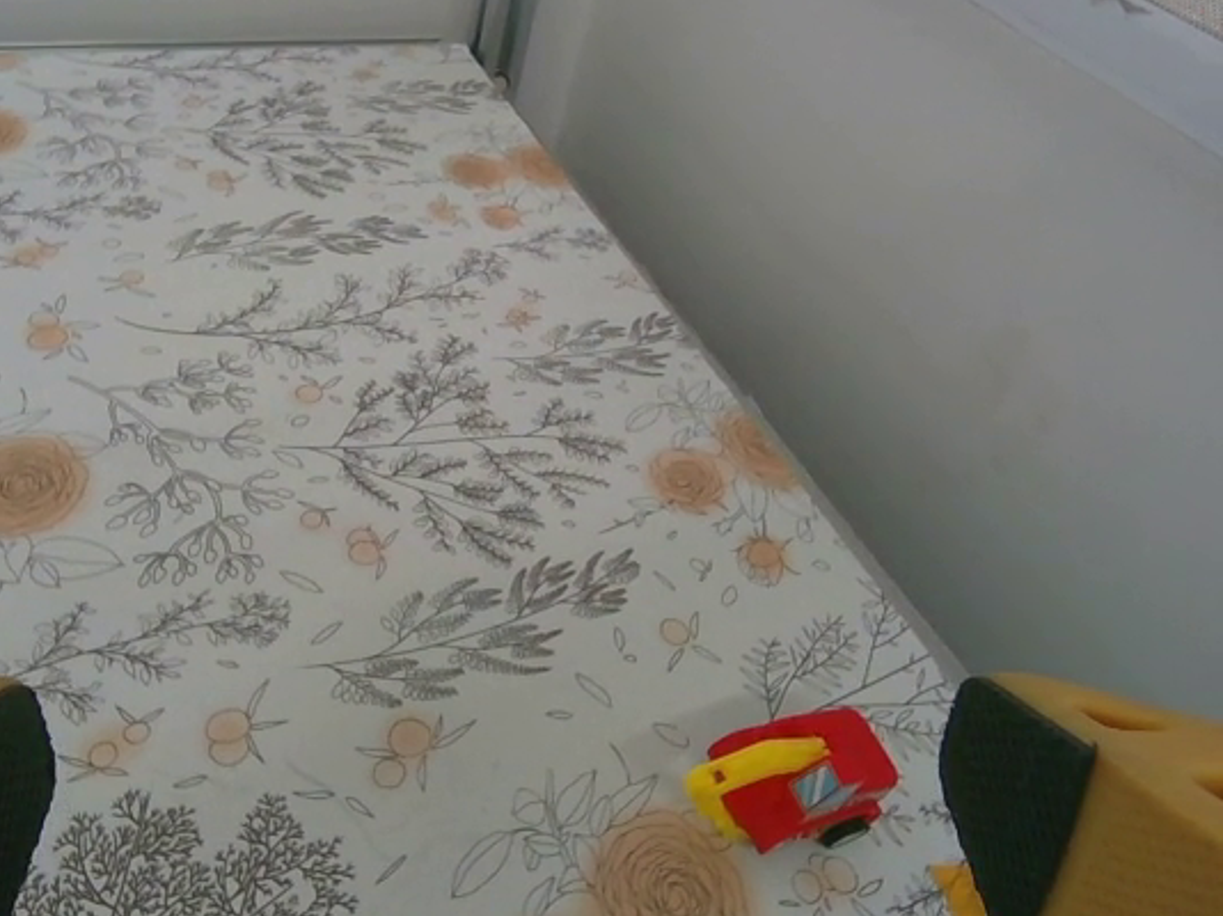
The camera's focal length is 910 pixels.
### 2 in: is the red-yellow toy @ [807, 775] wider than that? Answer in JSON.
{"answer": false}

### Which one is closer to the lens, the red-yellow toy @ [807, 775] or the thin pale sheet @ [223, 397], in this image? Answer in JSON.
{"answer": "red-yellow toy"}

### How far is the red-yellow toy @ [807, 775] away from the thin pale sheet @ [223, 397]? Measure in inches. Answer in JSON.
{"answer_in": 8.5}

### In the real world, how long is the red-yellow toy @ [807, 775]? Measure in inches. Answer in JSON.
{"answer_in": 2.0}

